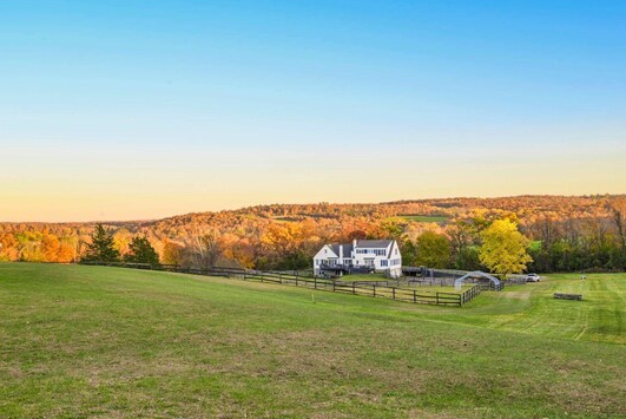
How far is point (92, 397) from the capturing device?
10.4m

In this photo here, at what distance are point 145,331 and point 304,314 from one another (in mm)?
9465

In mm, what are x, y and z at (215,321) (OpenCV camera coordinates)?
(-4148, 4757, 20113)

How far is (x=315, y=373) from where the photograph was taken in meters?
13.4

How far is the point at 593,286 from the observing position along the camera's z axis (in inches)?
2461

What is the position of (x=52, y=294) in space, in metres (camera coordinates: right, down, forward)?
(-12.91, 4.22, 23.42)

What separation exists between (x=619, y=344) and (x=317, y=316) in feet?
52.1

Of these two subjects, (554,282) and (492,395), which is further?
(554,282)

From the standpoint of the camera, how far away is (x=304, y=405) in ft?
35.2

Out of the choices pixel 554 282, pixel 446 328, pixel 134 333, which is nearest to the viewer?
pixel 134 333

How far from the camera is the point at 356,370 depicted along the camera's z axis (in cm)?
1410

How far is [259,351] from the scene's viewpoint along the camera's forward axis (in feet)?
51.1

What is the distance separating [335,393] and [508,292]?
51.6m

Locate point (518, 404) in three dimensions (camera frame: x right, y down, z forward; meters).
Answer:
(5.01, 4.76, 11.70)

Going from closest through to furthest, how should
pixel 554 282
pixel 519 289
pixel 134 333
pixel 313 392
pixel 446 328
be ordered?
1. pixel 313 392
2. pixel 134 333
3. pixel 446 328
4. pixel 519 289
5. pixel 554 282

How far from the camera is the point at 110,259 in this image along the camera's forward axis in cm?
7723

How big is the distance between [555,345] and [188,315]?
15.8 metres

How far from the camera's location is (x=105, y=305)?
21.5 meters

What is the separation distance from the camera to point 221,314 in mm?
22093

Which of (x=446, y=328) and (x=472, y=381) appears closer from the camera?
(x=472, y=381)

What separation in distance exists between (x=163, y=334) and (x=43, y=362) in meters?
4.67

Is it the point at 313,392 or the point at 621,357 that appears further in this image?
the point at 621,357

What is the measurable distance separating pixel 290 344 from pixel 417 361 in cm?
446
